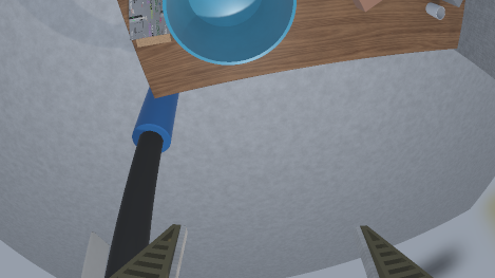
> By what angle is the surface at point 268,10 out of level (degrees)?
78 degrees
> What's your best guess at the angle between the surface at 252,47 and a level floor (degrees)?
87 degrees
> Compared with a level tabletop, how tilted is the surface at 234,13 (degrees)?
0 degrees
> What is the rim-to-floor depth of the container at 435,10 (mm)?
31 millimeters
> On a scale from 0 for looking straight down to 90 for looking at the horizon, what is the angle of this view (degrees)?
42 degrees
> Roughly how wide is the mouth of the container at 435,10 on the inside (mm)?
28 millimeters
